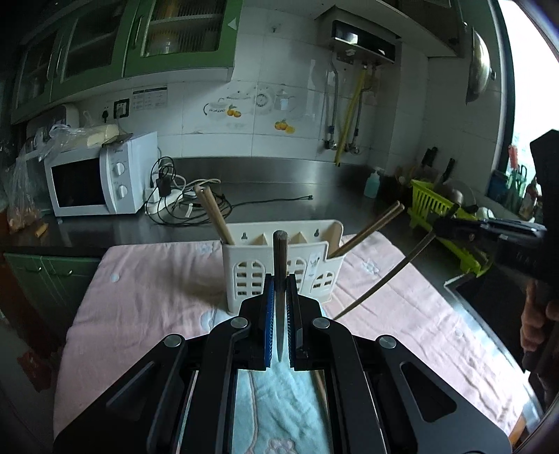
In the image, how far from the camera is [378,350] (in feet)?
0.201

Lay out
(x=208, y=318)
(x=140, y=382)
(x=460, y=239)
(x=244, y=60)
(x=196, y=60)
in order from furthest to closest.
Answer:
(x=244, y=60) > (x=196, y=60) > (x=208, y=318) > (x=460, y=239) > (x=140, y=382)

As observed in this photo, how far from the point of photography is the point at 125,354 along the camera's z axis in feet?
0.707

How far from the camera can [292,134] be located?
3.175 feet

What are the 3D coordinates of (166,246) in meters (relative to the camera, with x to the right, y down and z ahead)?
(-0.279, 0.050, 0.467)

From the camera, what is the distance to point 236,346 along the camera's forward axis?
0.071 metres

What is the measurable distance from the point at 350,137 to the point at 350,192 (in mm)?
291

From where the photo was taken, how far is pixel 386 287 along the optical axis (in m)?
0.422

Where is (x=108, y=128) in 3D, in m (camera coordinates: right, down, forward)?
(-0.691, -0.388, 0.585)

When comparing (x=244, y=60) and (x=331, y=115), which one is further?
(x=331, y=115)

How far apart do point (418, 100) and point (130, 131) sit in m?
1.445

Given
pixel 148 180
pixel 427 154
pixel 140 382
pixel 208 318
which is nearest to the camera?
pixel 140 382

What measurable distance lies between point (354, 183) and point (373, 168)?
0.593 feet

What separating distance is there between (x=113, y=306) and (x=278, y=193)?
74.9cm

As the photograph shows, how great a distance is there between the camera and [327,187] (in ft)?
3.492

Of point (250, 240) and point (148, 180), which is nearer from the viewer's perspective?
point (250, 240)

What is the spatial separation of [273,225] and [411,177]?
96.0 cm

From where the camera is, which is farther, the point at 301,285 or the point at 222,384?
the point at 301,285

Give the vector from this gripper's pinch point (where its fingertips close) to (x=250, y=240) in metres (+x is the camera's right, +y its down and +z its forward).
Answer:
(-0.049, -0.011, 0.204)

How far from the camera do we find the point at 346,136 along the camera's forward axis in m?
1.004

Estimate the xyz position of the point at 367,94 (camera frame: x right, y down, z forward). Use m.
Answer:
(0.448, -0.687, 0.915)

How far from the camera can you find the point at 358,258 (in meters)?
0.512

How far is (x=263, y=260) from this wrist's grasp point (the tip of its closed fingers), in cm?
15.8

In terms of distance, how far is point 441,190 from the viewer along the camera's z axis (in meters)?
0.671

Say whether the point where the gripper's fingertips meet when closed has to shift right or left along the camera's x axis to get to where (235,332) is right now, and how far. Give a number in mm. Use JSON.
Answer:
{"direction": "left", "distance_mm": 17}

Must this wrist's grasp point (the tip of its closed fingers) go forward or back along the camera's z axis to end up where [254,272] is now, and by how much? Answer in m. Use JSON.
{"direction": "forward", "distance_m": 0.164}

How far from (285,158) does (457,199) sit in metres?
0.794
